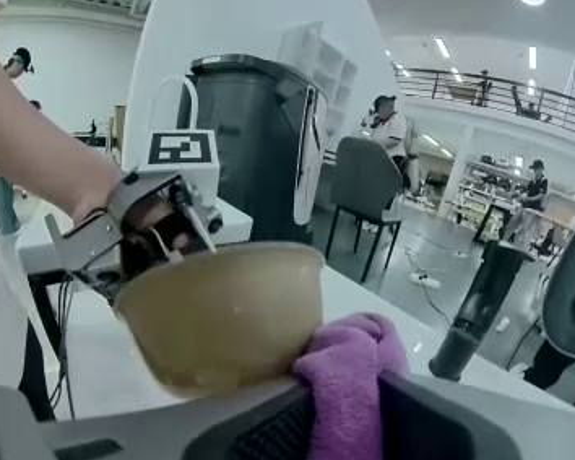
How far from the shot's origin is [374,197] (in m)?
1.139

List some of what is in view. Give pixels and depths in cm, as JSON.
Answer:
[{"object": "purple cloth", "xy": [341, 451], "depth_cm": 7.1}]

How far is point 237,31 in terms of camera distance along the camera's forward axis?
62.94 inches

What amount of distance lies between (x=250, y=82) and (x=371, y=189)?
0.713m

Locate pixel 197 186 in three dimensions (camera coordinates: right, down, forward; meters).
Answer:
(-0.071, -0.034, 0.194)

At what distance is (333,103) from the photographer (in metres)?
2.294

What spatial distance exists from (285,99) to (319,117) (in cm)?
25.9

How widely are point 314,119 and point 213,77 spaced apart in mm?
494

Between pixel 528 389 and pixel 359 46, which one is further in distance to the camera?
pixel 359 46

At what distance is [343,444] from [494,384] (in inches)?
11.02

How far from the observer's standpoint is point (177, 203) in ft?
0.599

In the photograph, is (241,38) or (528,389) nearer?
(528,389)

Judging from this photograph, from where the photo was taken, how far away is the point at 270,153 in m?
1.020

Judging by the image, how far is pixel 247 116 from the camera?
37.81 inches

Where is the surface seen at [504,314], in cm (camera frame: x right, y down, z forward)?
(134.8, 54.1, 109.1)

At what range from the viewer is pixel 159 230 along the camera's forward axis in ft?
0.593

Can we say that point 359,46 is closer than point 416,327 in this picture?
No

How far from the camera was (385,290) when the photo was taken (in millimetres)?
1296
